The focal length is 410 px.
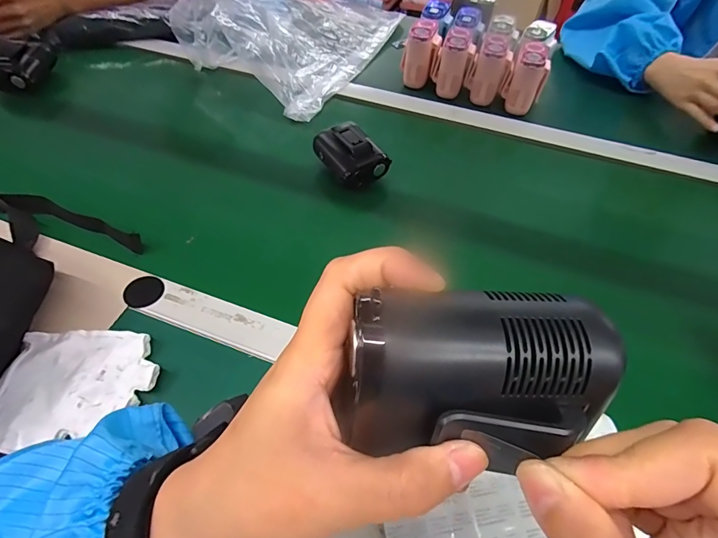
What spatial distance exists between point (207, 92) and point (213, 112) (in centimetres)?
3.5

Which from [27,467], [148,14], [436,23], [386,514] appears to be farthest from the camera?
[148,14]

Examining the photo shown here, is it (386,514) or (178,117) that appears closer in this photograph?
(386,514)

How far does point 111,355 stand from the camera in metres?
0.368

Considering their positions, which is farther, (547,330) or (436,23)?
(436,23)

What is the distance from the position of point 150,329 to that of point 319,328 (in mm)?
312

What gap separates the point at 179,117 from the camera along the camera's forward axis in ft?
2.841

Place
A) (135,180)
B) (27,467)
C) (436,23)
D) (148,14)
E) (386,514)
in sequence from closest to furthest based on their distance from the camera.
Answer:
(386,514), (27,467), (436,23), (148,14), (135,180)

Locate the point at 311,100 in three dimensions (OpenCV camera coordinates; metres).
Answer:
(-0.074, -0.260, 0.635)

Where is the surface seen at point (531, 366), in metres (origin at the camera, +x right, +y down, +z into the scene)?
(0.049, 0.028, 0.118)

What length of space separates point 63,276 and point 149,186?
0.519m

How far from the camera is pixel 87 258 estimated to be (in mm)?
494

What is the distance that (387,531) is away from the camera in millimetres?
289

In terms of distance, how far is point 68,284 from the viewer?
1.380ft

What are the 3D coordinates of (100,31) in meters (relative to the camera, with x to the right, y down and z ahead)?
(-0.468, -0.430, 0.747)

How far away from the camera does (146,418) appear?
211 millimetres

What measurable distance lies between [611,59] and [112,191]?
947 mm

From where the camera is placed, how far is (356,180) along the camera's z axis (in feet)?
1.672

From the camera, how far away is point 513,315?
0.405ft

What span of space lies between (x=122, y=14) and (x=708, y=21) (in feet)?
3.674

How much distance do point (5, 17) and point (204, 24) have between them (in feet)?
1.036

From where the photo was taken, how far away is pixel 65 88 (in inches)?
27.12

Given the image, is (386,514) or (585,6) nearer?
(386,514)
